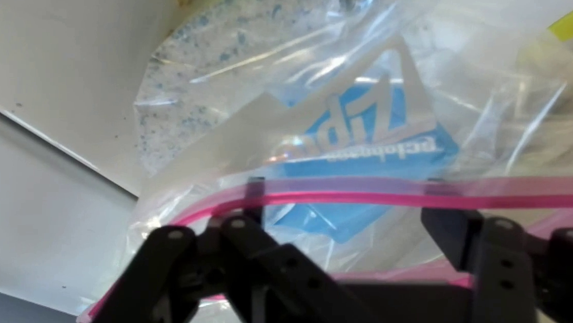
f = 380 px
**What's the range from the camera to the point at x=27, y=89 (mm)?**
Roughly 163 millimeters.

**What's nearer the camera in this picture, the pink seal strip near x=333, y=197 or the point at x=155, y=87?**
It's the pink seal strip near x=333, y=197.

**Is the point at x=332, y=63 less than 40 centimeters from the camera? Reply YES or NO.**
YES

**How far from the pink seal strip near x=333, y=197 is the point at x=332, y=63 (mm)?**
About 81 millimeters, straight-line.

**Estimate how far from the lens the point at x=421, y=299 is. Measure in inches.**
Its depth is about 3.6 inches.

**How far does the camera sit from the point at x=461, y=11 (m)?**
Maybe 0.254 meters.

